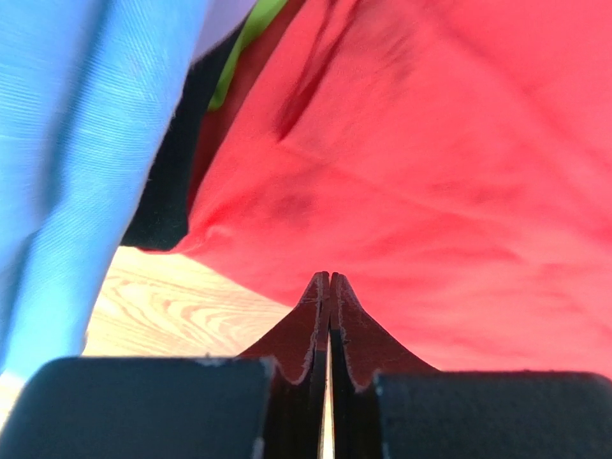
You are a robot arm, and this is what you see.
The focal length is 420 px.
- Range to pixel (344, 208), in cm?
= 18.5
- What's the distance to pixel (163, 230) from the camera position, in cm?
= 13.6
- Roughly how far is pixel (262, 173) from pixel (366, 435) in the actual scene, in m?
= 0.138
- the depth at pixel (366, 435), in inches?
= 1.6
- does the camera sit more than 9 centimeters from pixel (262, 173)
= Yep.
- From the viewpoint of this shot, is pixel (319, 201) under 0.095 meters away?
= Nope.
